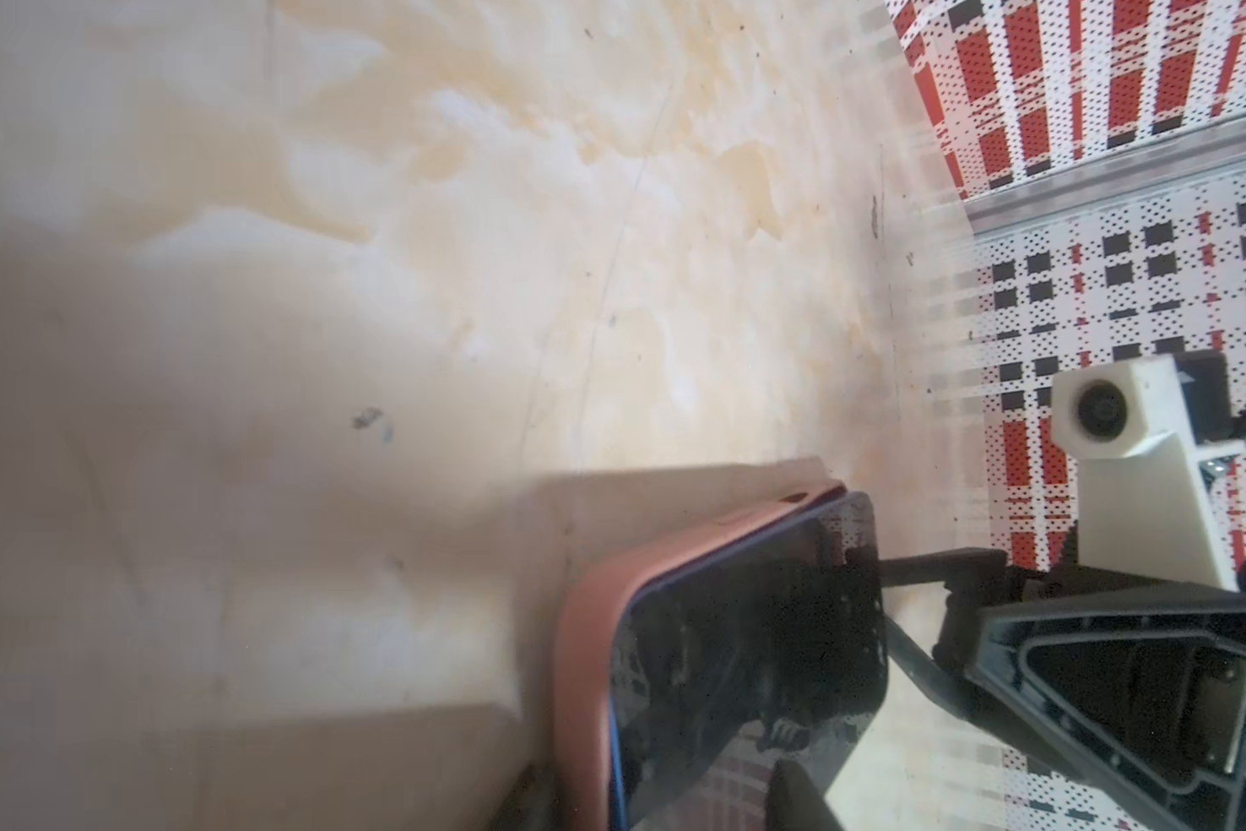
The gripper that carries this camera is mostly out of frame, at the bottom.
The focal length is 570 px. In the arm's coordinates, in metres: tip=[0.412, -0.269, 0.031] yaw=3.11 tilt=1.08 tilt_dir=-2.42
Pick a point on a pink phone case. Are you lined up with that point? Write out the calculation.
Pink phone case: at (587, 673)
Spot straight below the gripper: (654, 801)
Offset right in the picture: about -0.012 m
Offset up in the picture: about 0.020 m
Picture right, in the arm's axes = (cos(yaw), sin(yaw)) = (cos(3.11), sin(3.11)) = (-1.000, 0.032)
Picture up, in the arm's axes = (-sin(yaw), cos(yaw)) = (-0.032, -1.000)
Move = offset right * picture right + offset up * picture up = -0.012 * (-1.000, 0.032) + 0.020 * (-0.032, -1.000) = (0.011, -0.020) m
Goal = tip + move = (0.412, -0.269) + (0.011, -0.020) = (0.423, -0.289) m
Length of the move = sqrt(0.011^2 + (-0.020)^2) = 0.023 m
Lined up (within 0.02 m)? 0.023 >= 0.02, so no
